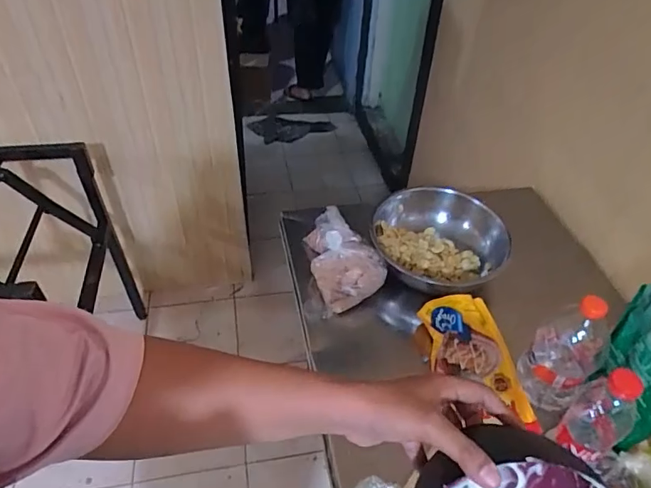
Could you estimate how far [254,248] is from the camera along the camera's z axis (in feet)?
6.950

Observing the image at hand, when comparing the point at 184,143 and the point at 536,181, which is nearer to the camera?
the point at 184,143

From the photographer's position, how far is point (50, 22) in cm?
116.4

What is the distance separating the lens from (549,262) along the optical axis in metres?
1.047

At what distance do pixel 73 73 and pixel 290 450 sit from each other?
1.175 metres

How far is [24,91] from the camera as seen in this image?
3.994 feet

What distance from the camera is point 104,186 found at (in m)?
1.440

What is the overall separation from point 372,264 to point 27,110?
1012mm

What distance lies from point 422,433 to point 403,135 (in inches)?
87.52

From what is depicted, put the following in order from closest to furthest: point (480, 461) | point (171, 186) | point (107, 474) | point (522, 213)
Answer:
point (480, 461)
point (522, 213)
point (107, 474)
point (171, 186)

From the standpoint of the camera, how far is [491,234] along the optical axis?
0.890 m

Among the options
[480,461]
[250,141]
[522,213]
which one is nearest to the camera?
[480,461]

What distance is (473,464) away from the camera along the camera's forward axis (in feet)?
1.094

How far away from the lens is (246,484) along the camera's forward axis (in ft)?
4.288

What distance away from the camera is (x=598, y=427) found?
1.866 ft

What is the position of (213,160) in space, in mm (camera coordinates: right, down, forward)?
(-347, -259, 1490)

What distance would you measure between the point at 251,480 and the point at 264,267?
97.3 cm

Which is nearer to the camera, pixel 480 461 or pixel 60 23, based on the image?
pixel 480 461

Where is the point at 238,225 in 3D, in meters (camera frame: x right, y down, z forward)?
(-0.310, -0.067, 1.711)

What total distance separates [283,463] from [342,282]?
77.1cm

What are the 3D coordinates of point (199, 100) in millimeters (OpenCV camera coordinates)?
(-363, -413, 1383)

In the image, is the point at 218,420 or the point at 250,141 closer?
the point at 218,420

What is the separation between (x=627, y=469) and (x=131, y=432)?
0.635m
